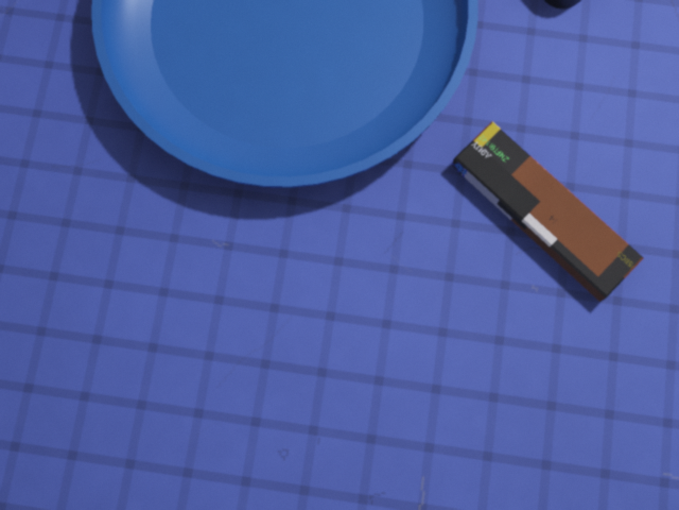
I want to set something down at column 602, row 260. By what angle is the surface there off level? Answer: ~0°
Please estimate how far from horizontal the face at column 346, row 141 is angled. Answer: ~21°
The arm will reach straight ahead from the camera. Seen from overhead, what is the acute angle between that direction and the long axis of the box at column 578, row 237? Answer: ~45°
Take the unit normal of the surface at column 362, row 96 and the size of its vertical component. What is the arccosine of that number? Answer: ~0°
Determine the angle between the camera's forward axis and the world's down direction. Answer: ~14°
